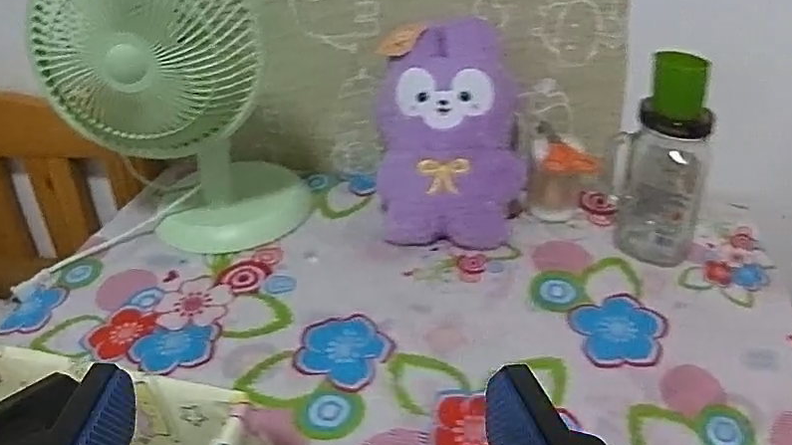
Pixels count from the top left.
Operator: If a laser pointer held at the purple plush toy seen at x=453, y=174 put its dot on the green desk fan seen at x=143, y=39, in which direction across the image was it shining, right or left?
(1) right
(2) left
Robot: (2) left
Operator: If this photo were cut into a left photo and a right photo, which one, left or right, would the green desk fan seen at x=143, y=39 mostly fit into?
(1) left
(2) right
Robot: (1) left
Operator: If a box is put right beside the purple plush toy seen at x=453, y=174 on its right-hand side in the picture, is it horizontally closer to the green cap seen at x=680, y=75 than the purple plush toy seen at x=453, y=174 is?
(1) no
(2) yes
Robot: (2) yes
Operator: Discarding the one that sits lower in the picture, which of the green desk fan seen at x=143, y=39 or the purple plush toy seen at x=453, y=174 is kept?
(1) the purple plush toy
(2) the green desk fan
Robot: (2) the green desk fan
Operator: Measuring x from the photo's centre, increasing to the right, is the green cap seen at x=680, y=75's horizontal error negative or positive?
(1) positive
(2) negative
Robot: (1) positive
